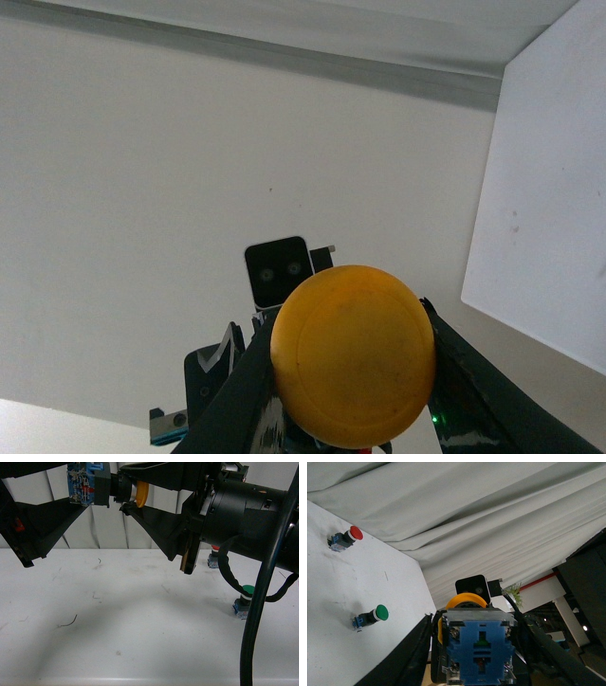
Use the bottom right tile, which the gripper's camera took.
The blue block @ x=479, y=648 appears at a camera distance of 89 mm.
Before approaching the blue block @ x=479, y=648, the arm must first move 2 mm to the right and 5 mm down.
